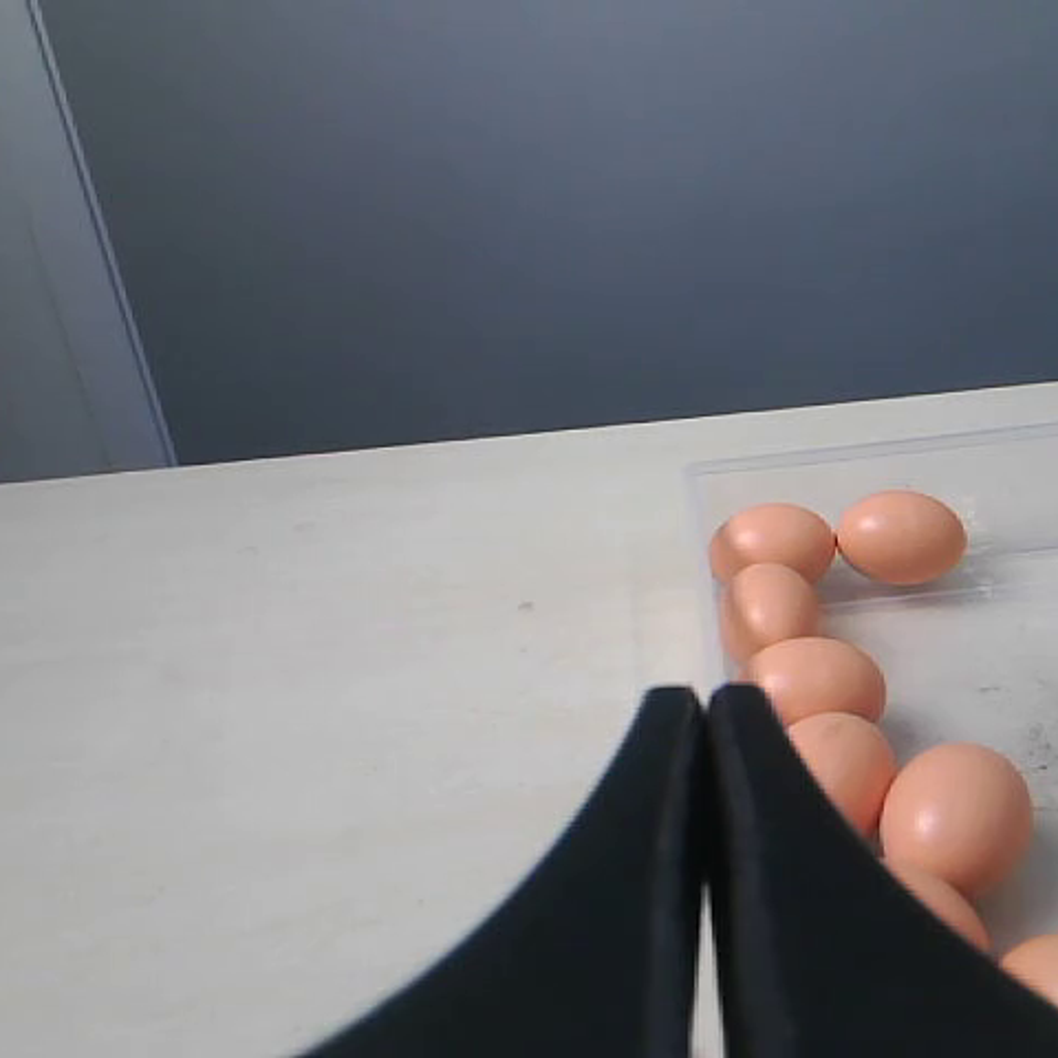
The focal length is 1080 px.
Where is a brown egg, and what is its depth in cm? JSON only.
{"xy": [955, 821], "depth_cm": 32.3}
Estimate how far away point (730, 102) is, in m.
0.865
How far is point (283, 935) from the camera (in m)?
0.354
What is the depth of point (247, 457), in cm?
95.6
